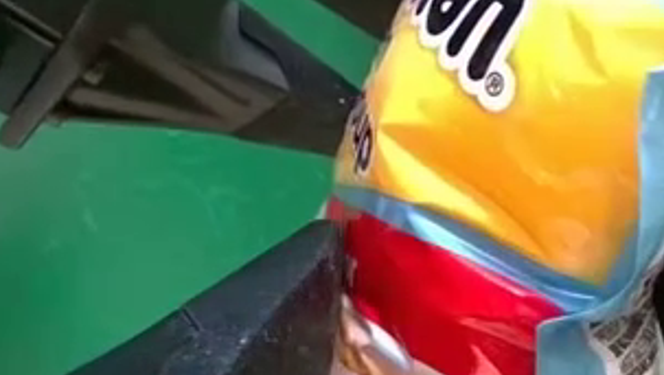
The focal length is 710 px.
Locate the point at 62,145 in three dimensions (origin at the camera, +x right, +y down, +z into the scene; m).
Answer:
(-0.112, -0.019, 0.324)

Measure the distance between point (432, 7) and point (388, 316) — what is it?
0.043m

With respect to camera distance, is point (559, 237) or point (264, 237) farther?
point (264, 237)

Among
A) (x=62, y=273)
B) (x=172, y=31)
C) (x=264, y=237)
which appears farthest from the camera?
(x=62, y=273)

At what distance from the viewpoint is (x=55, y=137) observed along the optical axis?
1.073 feet

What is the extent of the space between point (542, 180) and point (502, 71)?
0.58 inches

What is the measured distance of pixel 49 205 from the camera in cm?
34.0

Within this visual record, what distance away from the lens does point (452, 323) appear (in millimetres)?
94

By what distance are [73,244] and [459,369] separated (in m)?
0.265

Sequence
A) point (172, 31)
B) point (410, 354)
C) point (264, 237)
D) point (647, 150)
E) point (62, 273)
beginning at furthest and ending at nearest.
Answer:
point (62, 273), point (264, 237), point (172, 31), point (410, 354), point (647, 150)

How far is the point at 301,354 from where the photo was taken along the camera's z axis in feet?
0.288

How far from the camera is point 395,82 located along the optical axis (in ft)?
0.323

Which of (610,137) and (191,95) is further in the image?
(191,95)

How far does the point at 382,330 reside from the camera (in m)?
0.102

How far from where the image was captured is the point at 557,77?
8.4 centimetres

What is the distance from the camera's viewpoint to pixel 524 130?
8.7 centimetres

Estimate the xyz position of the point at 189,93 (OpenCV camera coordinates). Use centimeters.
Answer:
(-2.7, -1.9, 14.4)

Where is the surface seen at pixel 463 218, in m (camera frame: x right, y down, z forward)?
(0.018, 0.004, 0.093)

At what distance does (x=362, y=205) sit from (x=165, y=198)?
184 millimetres

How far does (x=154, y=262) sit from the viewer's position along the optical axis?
0.287 m

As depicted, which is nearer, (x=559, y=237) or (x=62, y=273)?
(x=559, y=237)
